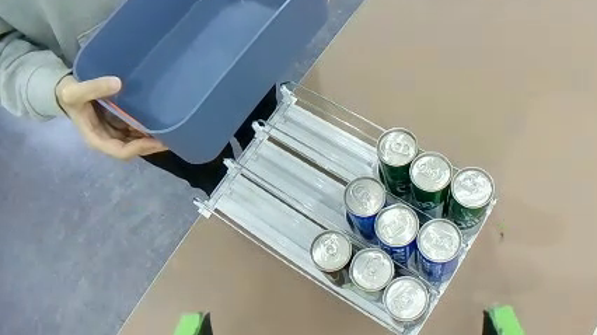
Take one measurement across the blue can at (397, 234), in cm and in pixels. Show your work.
Physical size ≈ 4.7 cm
Endpoints: (375, 231), (415, 237)
Apparent size = √((415 - 375)² + (237 - 231)²) = 40 px
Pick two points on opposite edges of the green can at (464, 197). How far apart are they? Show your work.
Physical size ≈ 4.9 cm
Endpoints: (450, 196), (491, 201)
Apparent size = √((491 - 450)² + (201 - 196)²) = 41 px
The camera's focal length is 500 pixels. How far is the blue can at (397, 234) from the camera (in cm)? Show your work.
Depth = focal length × physical size / apparent size = 500 × 4.7 / 40 = 58.8 cm
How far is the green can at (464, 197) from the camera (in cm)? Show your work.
Depth = focal length × physical size / apparent size = 500 × 4.9 / 41 = 59.8 cm
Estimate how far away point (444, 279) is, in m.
0.65
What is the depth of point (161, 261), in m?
1.70
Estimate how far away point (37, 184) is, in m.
1.90
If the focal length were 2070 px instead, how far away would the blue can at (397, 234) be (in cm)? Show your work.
Depth = focal length × physical size / apparent size = 2070 × 4.7 / 40 = 243.2 cm
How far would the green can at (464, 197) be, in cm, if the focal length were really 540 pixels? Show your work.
Depth = focal length × physical size / apparent size = 540 × 4.9 / 41 = 64.5 cm
